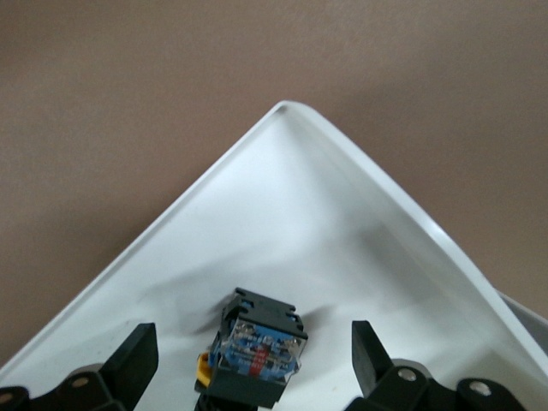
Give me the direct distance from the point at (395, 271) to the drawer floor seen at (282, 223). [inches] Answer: The distance is about 2.6in.
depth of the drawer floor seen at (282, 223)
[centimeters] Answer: Looks like 16.0cm.
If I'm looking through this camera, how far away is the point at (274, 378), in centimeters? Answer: Maybe 14.6cm.
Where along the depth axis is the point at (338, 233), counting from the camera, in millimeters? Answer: I'd estimate 165mm.
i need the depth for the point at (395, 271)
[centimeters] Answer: The point at (395, 271) sits about 17.3cm away.
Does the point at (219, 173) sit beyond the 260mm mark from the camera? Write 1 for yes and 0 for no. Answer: 0
